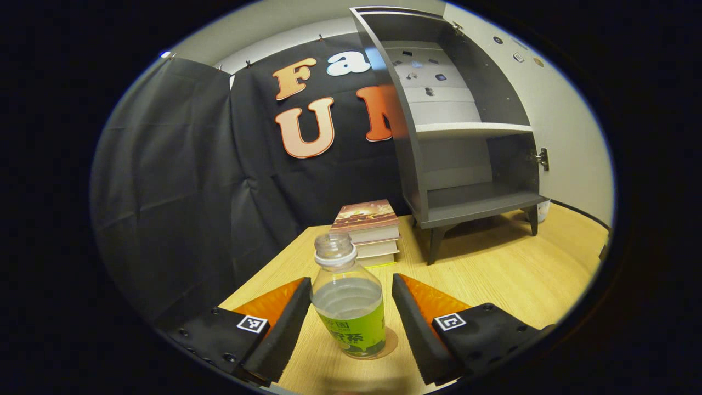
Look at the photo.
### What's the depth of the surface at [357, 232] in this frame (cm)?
about 42.9 centimetres

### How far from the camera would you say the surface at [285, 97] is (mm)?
about 732 millimetres

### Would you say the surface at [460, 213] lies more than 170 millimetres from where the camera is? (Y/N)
Y

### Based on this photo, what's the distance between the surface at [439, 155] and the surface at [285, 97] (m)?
about 0.802 metres

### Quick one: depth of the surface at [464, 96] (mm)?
about 471 millimetres

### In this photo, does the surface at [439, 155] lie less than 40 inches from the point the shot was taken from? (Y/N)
Y

